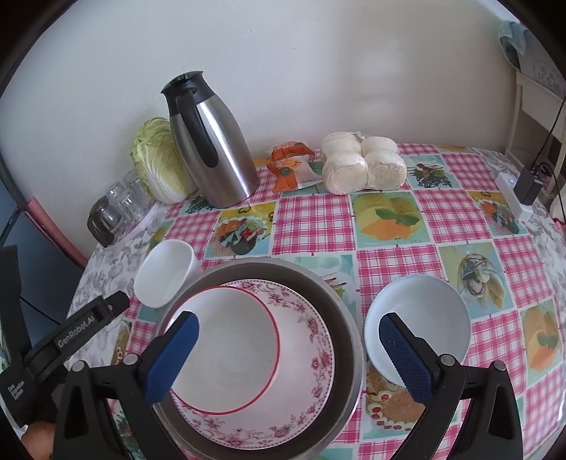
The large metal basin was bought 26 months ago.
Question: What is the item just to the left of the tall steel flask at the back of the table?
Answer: A napa cabbage

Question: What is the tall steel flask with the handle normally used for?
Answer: It is used to keep drinks hot or cold and to pour them.

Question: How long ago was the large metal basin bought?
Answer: The large metal basin was bought 26 months ago.

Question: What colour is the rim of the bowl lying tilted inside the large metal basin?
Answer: Pinkish red

Question: Is the pink floral plate at [311, 339] more remote from the camera than the orange packet at [290, 166]?
Answer: No.

